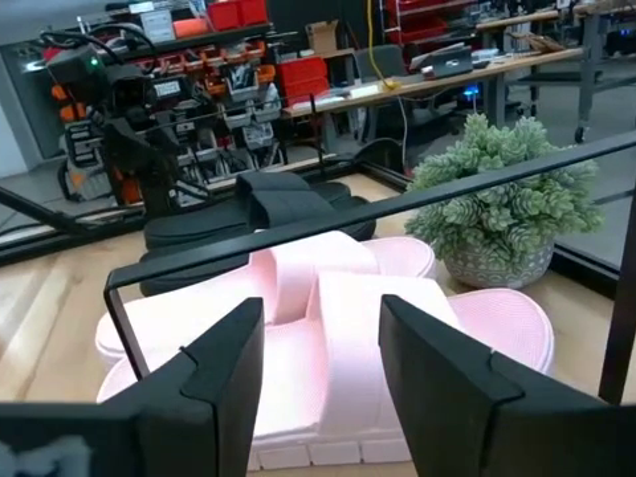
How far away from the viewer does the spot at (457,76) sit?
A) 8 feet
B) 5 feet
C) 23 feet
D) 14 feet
A
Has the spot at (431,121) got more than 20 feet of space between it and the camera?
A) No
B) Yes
A
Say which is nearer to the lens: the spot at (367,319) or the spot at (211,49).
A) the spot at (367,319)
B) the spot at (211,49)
A
